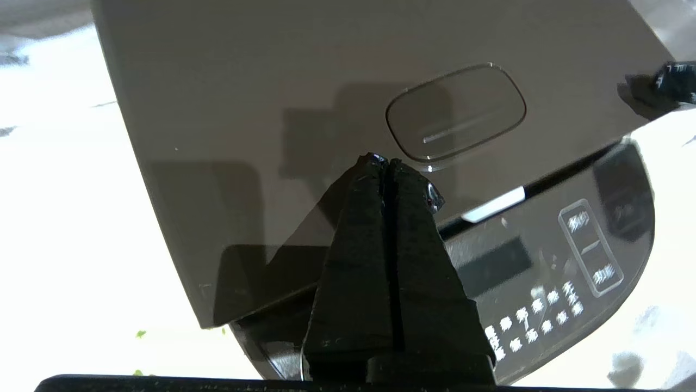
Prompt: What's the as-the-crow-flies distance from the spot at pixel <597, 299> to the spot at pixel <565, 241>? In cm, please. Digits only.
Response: 3.2

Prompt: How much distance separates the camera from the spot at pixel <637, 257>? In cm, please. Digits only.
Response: 17.9

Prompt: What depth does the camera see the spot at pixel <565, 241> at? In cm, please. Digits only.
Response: 17.2

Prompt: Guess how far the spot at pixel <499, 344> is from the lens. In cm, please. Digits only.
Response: 16.2

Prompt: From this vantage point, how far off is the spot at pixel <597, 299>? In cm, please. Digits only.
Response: 17.1

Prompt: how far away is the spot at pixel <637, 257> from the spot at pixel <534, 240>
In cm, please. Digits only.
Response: 5.9

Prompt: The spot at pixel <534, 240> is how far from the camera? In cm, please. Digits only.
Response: 17.0

